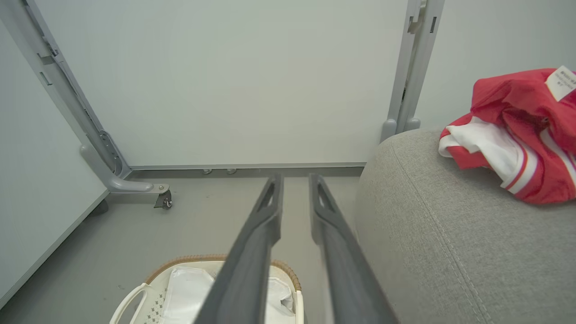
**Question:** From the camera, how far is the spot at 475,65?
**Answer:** 55.0 cm

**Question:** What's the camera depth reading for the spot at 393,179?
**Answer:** 36.1 cm

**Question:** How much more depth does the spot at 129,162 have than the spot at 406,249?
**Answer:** 57.2 cm

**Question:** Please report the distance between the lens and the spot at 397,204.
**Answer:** 32.9 cm

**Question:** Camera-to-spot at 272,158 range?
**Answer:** 78.0 cm

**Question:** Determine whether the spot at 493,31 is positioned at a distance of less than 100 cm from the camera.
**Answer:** yep

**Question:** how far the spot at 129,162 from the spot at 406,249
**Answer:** 96.8 cm

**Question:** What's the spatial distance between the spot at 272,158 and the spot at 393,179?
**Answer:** 48.2 cm

